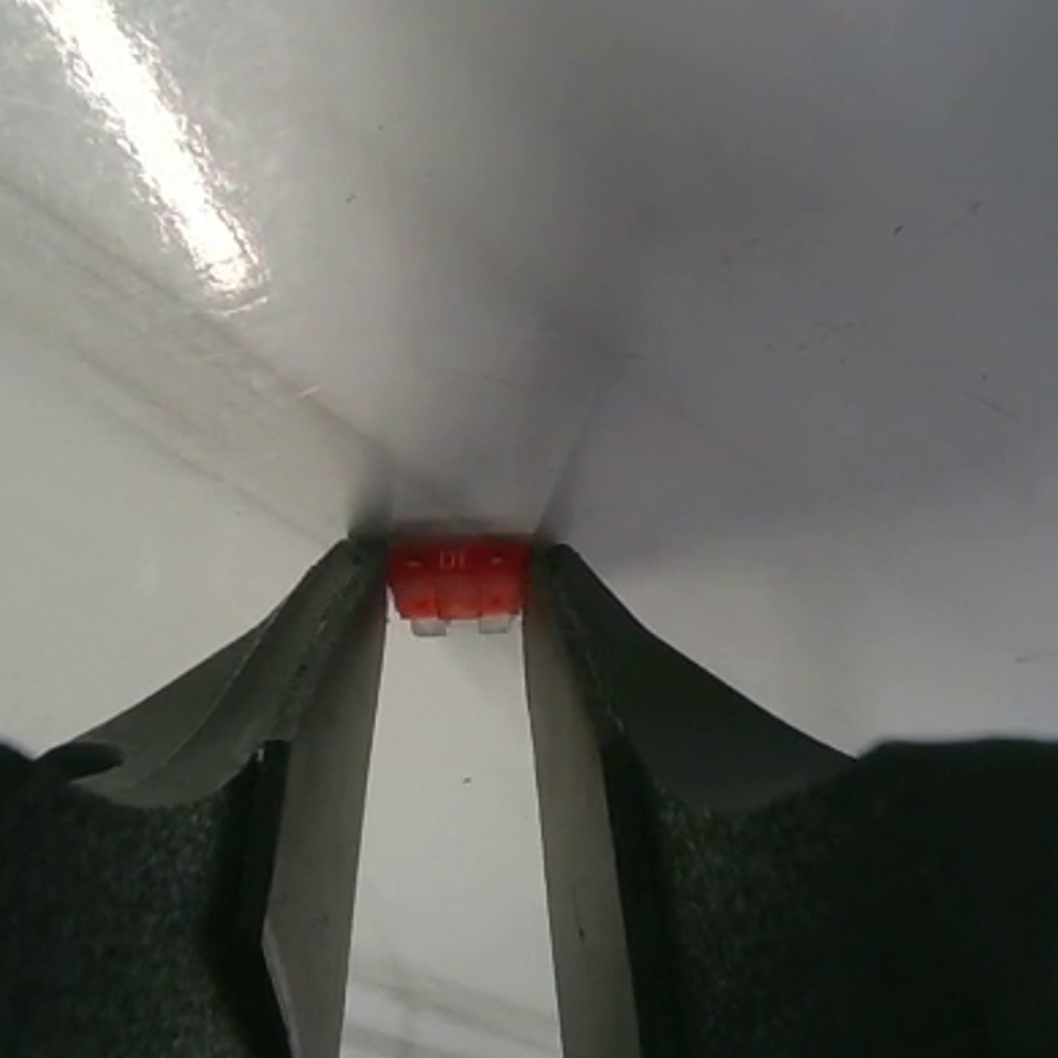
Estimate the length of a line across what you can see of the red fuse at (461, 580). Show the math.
True span ≈ 1.2 cm
Endpoints: (461, 537), (461, 621)
Span in the image = 621 − 537 = 84 px
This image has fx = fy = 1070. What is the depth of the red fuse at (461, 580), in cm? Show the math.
Depth = focal length × true span / span in the image = 1070 × 1.2 / 84 = 15.3 cm
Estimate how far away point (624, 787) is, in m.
0.067
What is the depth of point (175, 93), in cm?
10.5
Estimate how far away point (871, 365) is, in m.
0.128
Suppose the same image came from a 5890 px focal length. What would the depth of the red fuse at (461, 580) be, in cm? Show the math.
Depth = focal length × true span / span in the image = 5890 × 1.2 / 84 = 84.1 cm
